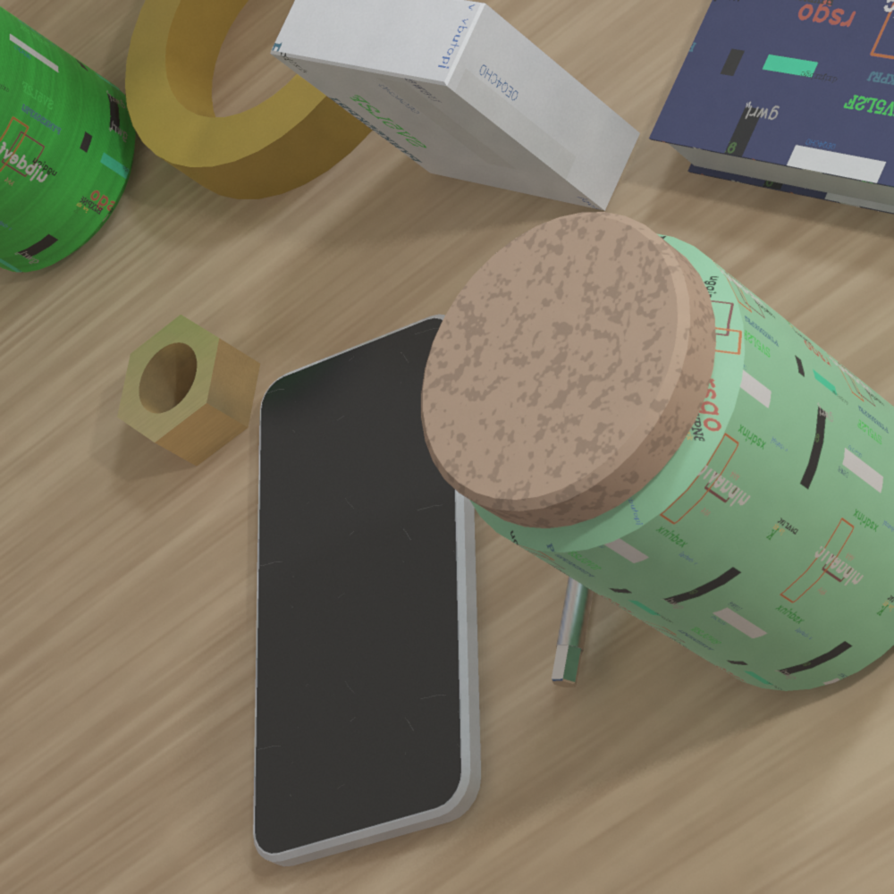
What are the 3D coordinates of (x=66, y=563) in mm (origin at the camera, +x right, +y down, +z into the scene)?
(-124, 38, 903)

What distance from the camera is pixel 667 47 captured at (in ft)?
2.719

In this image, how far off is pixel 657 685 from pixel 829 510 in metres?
0.105

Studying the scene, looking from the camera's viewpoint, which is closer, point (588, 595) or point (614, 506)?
point (614, 506)

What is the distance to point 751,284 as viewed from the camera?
0.774 m

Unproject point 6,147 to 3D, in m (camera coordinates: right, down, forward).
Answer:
(-0.145, -0.099, 0.915)

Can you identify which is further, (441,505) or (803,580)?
(441,505)

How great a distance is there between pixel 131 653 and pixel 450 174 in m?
0.179

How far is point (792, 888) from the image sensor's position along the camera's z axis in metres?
0.692

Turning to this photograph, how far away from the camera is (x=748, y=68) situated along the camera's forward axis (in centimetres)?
77.6

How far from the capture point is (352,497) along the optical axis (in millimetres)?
824

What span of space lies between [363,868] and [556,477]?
0.201 metres

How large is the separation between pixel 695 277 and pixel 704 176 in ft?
0.583

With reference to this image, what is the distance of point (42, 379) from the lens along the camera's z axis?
94.7 cm

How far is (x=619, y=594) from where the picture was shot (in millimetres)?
659

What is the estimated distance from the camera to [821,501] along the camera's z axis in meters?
0.651

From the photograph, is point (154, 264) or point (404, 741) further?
point (154, 264)
